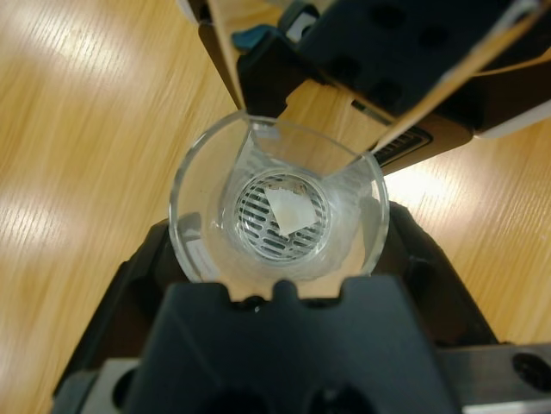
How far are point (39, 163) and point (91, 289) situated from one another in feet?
0.346

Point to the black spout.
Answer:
[387, 52]

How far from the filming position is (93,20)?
19.3 cm

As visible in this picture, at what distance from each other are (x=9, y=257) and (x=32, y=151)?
85 mm

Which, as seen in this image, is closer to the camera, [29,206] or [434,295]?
[434,295]

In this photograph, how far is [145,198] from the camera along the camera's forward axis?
0.633 feet

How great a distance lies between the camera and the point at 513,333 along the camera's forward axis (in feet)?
0.617

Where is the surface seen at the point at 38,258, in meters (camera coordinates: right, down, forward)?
(-0.188, 0.027, 0.194)

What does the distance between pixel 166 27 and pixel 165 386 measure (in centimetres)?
24.2

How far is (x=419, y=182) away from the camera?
0.189 m

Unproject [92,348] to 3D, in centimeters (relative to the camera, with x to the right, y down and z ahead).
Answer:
(-4.6, 3.1, 6.2)

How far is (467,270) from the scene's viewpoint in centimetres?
18.9

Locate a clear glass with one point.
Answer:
(277,216)

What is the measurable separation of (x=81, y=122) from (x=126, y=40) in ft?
0.235

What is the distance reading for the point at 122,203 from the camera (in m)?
0.193

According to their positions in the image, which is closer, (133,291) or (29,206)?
(133,291)

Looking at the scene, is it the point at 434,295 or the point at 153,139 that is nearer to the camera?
the point at 434,295

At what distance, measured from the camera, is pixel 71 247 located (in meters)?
0.194

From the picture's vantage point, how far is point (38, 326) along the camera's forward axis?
0.638 ft
